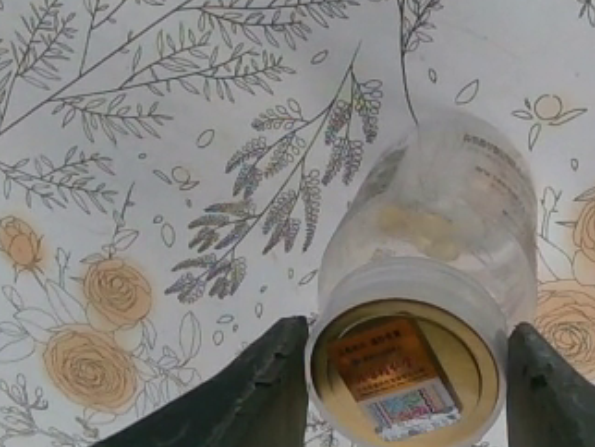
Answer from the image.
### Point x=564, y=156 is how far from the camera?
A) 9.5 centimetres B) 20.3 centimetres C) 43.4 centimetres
B)

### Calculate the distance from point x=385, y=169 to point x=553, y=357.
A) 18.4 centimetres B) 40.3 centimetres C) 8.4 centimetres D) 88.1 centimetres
C)

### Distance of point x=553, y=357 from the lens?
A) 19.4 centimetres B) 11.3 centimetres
B)

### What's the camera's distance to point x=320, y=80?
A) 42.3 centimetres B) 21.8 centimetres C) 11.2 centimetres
B)

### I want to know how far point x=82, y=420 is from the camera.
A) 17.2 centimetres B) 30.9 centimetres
B)

